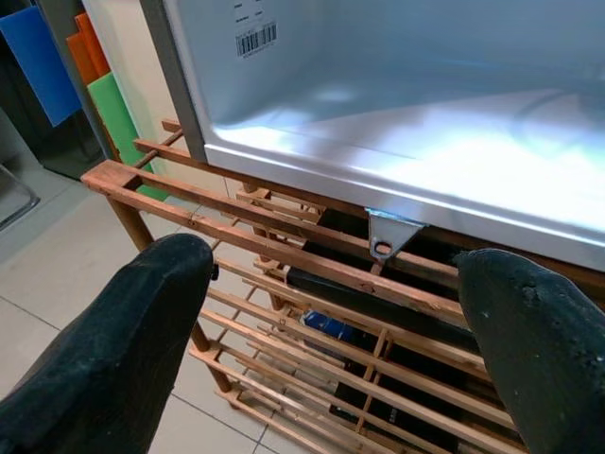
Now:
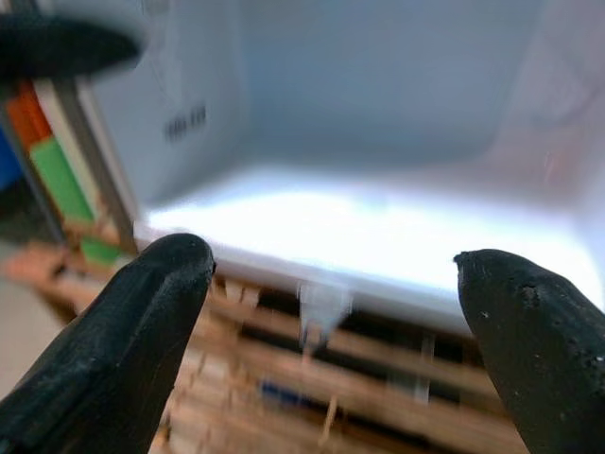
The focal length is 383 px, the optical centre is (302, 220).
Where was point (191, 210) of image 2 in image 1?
[261, 130]
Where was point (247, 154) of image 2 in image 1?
[313, 80]
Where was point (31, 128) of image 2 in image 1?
[89, 60]
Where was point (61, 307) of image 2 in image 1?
[134, 222]
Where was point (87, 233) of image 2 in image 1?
[158, 147]
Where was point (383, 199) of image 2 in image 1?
[457, 126]
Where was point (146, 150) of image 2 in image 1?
[221, 66]
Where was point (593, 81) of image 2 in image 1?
out of view
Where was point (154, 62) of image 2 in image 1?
out of view
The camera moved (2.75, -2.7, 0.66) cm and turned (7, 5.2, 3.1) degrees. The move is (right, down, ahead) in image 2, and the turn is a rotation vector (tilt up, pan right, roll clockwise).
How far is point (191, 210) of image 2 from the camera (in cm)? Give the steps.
Same point in image 1: (261, 130)
Lens distortion: small
Corrected for the turn = (261, 130) rotated by (-7, -5.2, -3.1) degrees = (223, 181)
Disparity in x = 223 - 191 = 32 px
Pixels from centre = 223 - 302 = -79 px
Depth = (focal length * move right - pixels from centre * move ahead) / disparity = (383 * 2.75 - (-79) * 0.66) / 32 = (1053.25 - (-52.14)) / 32 = 1105.39 / 32 = 34.5 cm
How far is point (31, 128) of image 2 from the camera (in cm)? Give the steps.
Same point in image 1: (89, 60)
Lens distortion: small
Corrected for the turn = (89, 60) rotated by (-7, -5.2, -3.1) degrees = (44, 118)
Disparity in x = 44 - 31 = 13 px
Pixels from centre = 44 - 302 = -258 px
Depth = (focal length * move right - pixels from centre * move ahead) / disparity = (383 * 2.75 - (-258) * 0.66) / 13 = (1053.25 - (-170.28)) / 13 = 1223.53 / 13 = 94.1 cm
